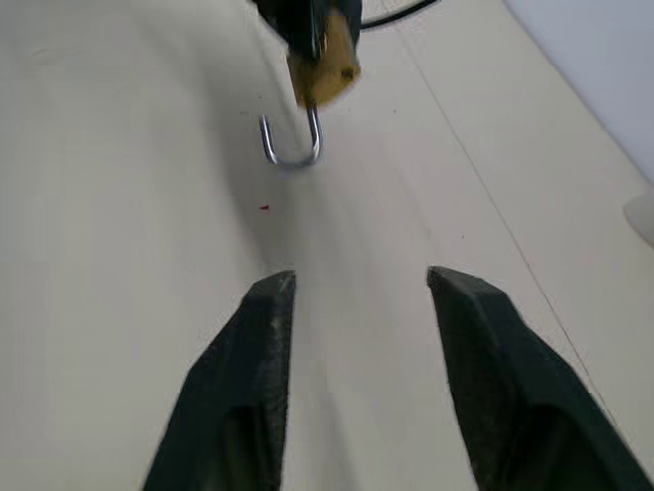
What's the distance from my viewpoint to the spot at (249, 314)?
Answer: 0.074 m
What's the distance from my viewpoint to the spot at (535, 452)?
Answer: 0.062 m
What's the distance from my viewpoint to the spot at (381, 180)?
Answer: 0.308 m
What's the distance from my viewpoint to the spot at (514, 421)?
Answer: 0.060 m
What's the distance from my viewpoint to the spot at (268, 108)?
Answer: 0.295 m
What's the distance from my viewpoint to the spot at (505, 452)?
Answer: 0.063 m
